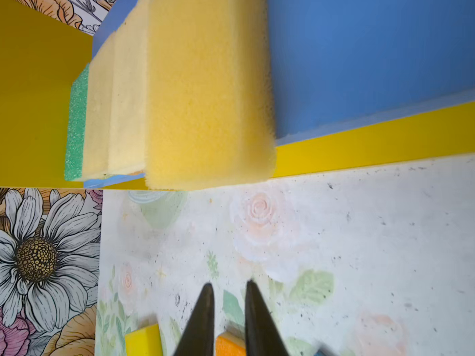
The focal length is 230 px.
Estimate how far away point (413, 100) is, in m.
0.067
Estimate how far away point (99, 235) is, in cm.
66.5
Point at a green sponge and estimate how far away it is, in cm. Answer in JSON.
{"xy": [80, 86], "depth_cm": 25.9}
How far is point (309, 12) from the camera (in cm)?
9.3
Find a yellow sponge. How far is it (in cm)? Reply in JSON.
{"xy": [130, 62], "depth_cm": 16.4}
